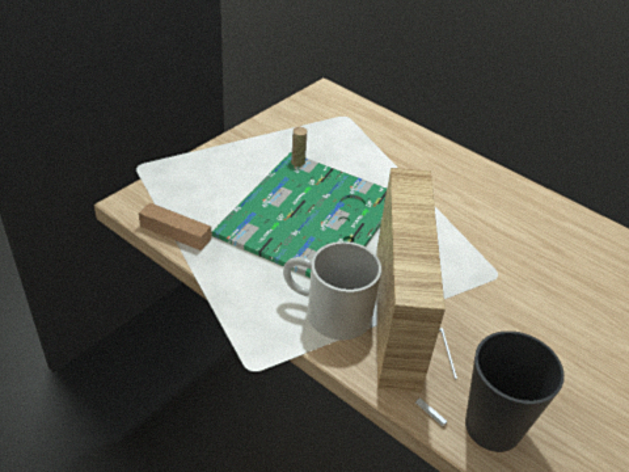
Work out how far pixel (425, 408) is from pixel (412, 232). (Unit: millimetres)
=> 194
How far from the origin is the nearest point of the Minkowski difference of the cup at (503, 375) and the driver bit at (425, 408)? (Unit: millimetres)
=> 20
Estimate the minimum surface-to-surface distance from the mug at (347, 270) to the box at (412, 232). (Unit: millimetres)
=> 5
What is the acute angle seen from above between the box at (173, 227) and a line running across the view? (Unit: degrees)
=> 26
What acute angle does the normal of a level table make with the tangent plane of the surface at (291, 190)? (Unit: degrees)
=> 90
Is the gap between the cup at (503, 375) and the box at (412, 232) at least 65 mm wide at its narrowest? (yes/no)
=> No.
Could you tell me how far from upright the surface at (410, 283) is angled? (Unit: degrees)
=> 90
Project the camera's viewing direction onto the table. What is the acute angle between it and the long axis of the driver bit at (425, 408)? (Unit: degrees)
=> 46
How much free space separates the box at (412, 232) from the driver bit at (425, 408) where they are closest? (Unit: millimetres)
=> 10
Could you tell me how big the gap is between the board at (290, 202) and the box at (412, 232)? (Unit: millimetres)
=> 16
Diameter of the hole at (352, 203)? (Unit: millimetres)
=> 38
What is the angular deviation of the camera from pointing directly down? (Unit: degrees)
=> 47
